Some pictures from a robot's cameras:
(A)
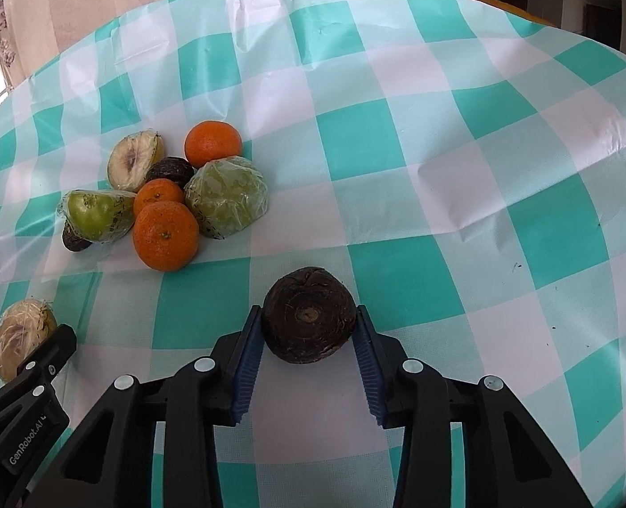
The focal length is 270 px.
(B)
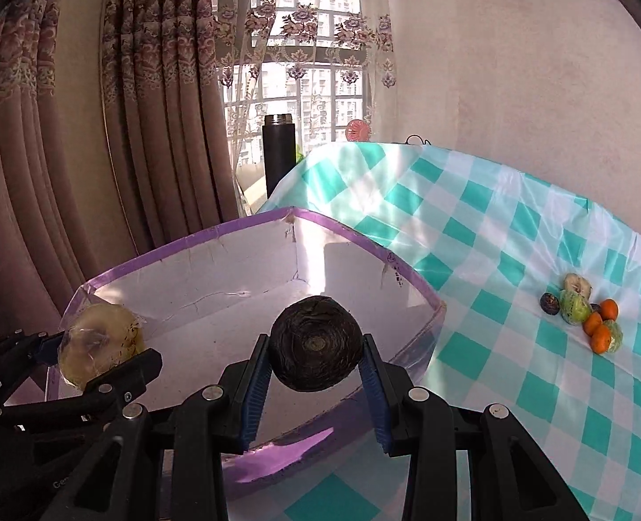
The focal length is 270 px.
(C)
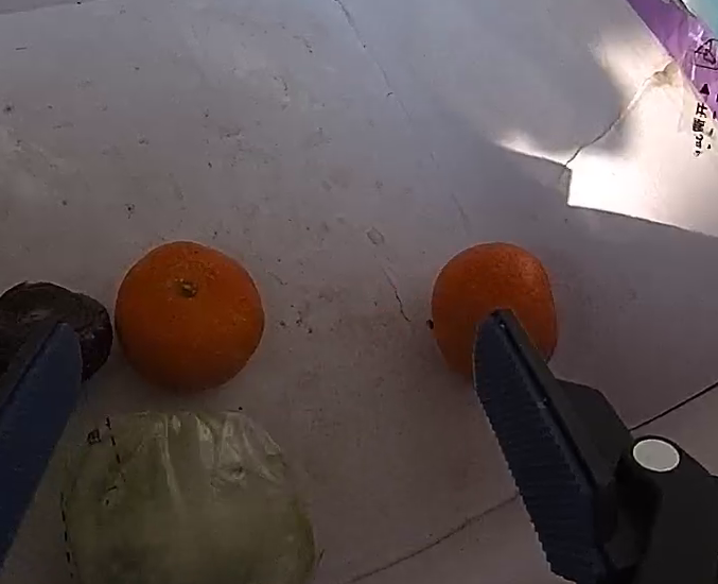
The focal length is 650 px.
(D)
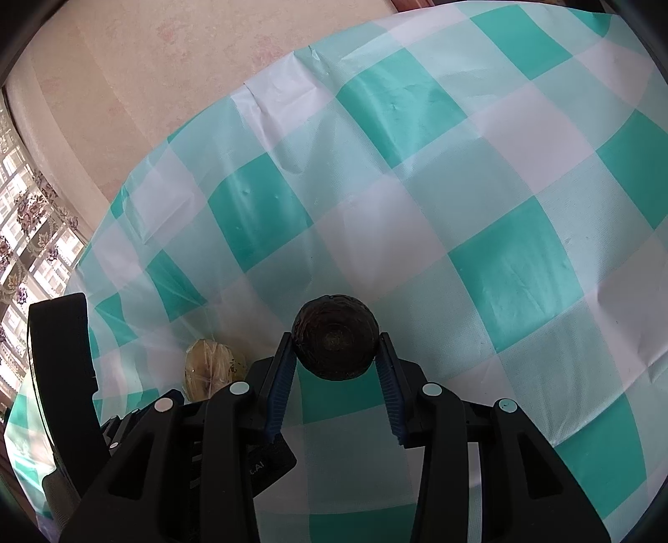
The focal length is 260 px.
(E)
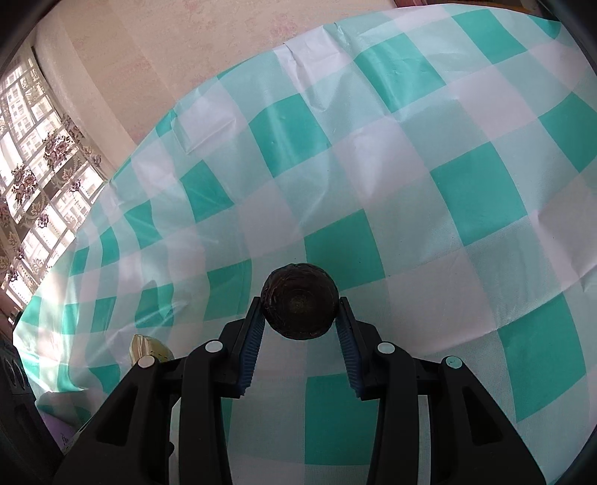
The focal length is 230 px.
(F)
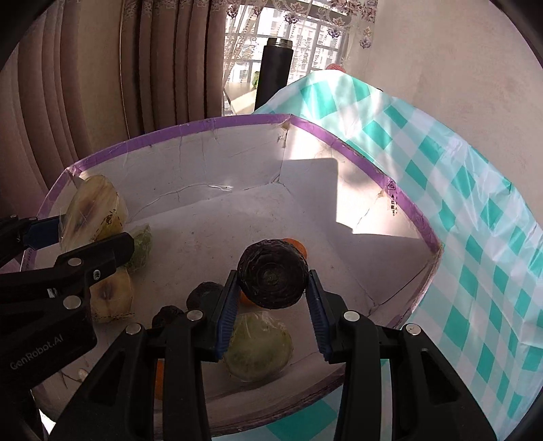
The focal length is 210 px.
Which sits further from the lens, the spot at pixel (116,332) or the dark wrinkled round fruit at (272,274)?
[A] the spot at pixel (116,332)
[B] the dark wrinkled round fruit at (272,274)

A

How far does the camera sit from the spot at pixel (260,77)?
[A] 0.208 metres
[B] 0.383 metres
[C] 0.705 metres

B

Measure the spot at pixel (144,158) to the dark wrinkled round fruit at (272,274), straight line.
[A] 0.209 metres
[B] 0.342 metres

A

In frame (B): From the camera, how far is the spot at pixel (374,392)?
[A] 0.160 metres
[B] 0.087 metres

B

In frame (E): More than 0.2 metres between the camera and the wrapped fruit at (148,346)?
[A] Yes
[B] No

B

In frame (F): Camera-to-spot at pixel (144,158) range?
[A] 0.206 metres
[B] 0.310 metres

A

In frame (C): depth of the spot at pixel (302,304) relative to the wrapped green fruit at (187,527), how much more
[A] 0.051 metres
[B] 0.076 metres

B

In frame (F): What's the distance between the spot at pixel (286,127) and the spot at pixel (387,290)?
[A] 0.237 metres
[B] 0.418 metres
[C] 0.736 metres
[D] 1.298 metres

A

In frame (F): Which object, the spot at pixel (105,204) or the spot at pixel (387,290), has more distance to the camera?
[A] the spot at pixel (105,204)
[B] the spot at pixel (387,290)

B

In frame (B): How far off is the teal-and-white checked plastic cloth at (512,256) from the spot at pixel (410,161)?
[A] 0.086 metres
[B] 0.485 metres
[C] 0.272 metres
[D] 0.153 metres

C

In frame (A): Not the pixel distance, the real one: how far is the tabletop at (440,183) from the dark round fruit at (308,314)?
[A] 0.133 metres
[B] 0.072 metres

A

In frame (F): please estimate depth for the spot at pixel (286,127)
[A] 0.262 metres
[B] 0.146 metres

A

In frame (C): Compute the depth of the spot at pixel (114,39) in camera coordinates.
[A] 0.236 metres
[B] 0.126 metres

A

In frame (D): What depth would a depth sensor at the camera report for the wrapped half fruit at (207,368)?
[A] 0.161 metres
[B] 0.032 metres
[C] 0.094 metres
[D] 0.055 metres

A

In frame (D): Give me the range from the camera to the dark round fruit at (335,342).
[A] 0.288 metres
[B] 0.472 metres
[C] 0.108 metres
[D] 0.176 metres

C

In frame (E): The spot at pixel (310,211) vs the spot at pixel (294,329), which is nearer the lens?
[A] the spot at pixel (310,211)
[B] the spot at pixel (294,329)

B

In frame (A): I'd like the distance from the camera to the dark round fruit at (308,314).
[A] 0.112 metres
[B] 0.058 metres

A

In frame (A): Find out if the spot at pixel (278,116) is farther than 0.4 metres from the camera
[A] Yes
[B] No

B

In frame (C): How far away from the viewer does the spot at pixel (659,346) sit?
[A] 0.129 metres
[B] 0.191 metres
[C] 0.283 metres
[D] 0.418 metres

B

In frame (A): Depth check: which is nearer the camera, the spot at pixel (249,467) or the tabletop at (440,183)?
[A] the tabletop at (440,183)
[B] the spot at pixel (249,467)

B

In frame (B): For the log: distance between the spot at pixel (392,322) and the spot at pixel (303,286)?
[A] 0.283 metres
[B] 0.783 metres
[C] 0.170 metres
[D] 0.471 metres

C

